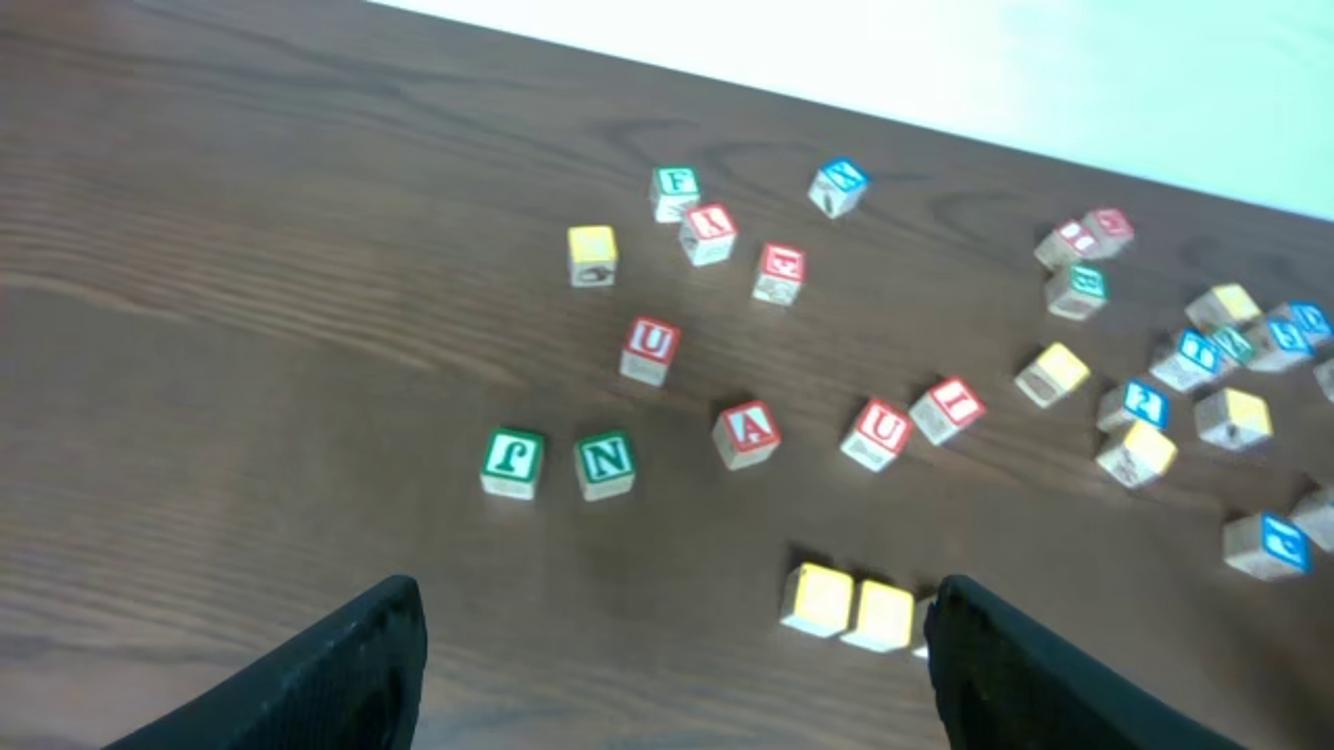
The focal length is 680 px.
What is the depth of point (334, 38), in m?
0.573
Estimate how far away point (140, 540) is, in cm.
36.3
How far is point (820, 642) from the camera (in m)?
0.393
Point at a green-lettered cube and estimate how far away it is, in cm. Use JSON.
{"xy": [605, 455], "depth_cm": 39.6}
